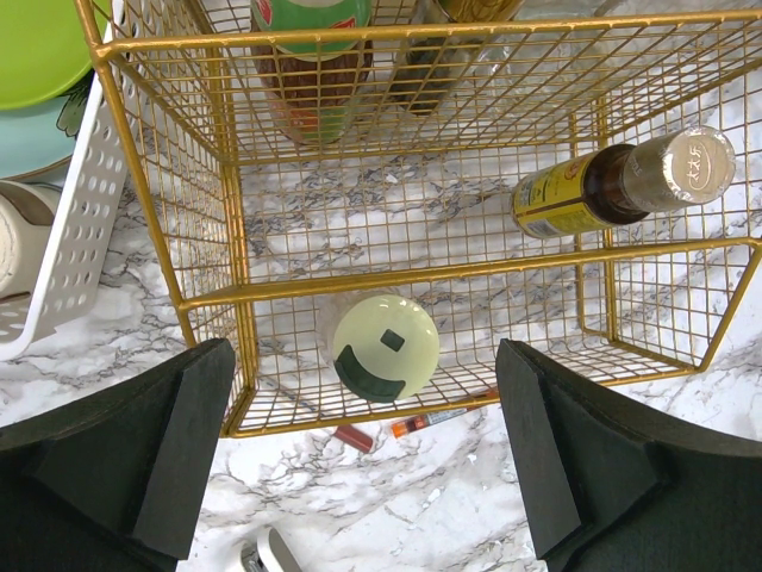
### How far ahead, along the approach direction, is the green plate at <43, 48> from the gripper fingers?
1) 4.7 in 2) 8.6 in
2

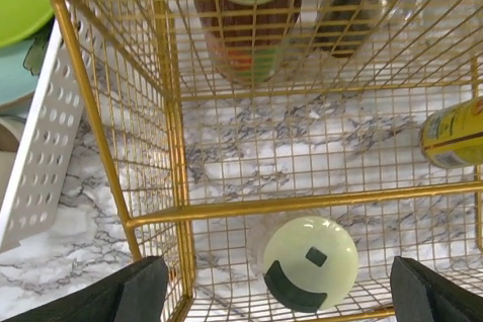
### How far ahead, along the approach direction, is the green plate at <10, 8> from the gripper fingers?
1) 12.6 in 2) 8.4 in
2

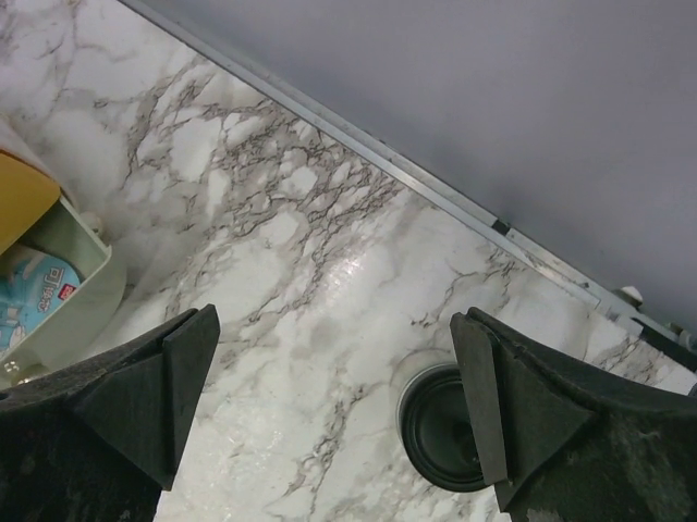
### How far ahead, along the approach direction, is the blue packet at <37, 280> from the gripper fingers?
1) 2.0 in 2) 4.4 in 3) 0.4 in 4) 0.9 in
2

